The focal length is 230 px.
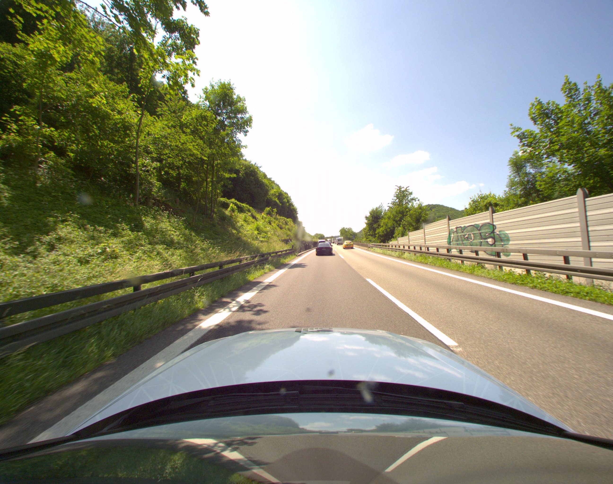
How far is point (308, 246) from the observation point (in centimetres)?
4311

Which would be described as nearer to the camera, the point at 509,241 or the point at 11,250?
the point at 11,250

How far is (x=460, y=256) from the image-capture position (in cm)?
1204

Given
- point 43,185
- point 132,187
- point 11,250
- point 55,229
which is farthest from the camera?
point 132,187

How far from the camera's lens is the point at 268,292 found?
7.03 metres

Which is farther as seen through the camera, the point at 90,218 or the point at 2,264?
the point at 90,218

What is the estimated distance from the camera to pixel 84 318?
3.29 meters

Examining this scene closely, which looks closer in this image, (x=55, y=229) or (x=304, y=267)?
(x=55, y=229)

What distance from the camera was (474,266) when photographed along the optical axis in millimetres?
10464

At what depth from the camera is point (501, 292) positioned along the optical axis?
257 inches

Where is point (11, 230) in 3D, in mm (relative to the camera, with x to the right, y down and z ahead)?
(-10109, -343, 7761)

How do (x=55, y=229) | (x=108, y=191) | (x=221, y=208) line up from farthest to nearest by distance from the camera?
(x=221, y=208) > (x=108, y=191) > (x=55, y=229)

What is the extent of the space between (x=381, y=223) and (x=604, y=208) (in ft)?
128

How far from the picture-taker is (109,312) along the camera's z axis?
362cm

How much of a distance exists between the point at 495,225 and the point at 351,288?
9.39 m

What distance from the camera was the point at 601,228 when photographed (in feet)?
23.8

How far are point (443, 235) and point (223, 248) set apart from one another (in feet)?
49.9

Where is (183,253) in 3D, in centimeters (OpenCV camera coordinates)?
(-632, 64, 1137)

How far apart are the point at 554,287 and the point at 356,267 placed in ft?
26.1

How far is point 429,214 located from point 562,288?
22.1 meters

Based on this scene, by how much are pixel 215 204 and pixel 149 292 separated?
22827 millimetres

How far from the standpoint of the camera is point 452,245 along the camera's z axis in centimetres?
1300

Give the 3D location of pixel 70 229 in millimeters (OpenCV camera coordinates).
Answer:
(-9791, -440, 9328)
